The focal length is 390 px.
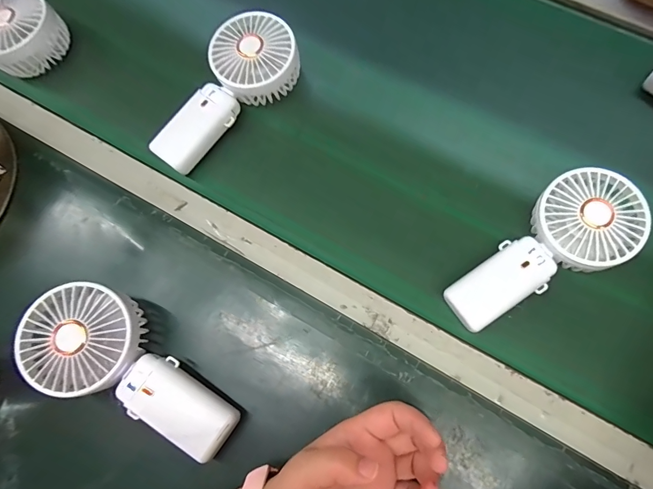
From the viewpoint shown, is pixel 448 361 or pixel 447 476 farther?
pixel 448 361

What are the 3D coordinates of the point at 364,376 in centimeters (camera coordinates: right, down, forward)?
(3.3, 11.2, 32.3)

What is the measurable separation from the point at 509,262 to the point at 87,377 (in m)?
0.35

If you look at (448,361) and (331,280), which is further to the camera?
(331,280)

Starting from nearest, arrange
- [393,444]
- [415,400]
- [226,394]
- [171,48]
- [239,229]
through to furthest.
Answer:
[393,444] < [415,400] < [226,394] < [239,229] < [171,48]

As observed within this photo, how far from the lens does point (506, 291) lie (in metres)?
0.32

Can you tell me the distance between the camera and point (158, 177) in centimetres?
40.2

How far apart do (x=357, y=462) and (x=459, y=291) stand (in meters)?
0.17

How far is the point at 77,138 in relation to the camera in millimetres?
441

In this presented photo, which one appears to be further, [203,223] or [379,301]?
[203,223]

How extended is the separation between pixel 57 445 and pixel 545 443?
40.0 centimetres

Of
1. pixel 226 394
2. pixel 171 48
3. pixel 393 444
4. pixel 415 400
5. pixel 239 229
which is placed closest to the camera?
pixel 393 444

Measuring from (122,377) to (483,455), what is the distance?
0.960 feet

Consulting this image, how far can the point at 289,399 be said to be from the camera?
0.33 m

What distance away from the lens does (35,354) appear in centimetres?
32.0

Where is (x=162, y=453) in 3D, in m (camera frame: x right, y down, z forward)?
(-0.134, 0.173, 0.324)

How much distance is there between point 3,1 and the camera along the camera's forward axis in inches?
18.26

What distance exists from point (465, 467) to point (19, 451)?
0.37m

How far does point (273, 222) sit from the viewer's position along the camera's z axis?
56.8 centimetres

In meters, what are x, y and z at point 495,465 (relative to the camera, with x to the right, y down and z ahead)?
(0.133, 0.174, 0.288)

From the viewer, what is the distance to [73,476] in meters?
0.32

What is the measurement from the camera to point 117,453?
323 millimetres

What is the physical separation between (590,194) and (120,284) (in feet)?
1.41
